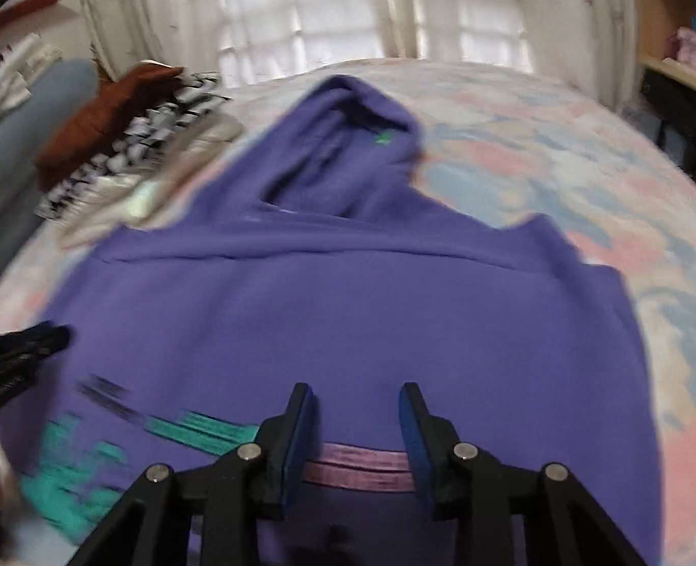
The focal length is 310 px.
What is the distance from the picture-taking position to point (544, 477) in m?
0.056

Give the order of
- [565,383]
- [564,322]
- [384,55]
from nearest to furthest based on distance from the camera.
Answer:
[565,383] → [564,322] → [384,55]

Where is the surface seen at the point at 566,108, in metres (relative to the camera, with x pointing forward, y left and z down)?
(0.466, -0.458, -0.387)

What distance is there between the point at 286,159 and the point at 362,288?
0.227 metres

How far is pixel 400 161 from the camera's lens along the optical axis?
0.965 feet

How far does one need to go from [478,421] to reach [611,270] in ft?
0.563

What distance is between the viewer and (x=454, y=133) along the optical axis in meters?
0.381

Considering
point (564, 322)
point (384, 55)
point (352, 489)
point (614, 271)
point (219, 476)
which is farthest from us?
point (384, 55)

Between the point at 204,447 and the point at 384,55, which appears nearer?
the point at 204,447

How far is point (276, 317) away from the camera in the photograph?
0.164 m

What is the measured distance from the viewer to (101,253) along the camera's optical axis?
9.85 inches

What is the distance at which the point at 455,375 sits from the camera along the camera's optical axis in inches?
5.16

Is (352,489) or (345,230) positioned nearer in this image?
(352,489)

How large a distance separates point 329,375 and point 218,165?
40.8 cm

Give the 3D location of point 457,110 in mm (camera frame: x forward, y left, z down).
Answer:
(449, -183, -298)

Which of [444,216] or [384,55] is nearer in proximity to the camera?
[444,216]

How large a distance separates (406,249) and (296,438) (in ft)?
0.449

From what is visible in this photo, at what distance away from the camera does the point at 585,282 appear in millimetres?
154

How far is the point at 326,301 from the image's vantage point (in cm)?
16.8

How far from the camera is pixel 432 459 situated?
0.071m

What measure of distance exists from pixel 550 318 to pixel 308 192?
234 mm

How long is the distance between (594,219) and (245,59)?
1.386m

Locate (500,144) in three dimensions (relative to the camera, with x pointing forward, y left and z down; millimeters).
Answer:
(349, -199, -187)
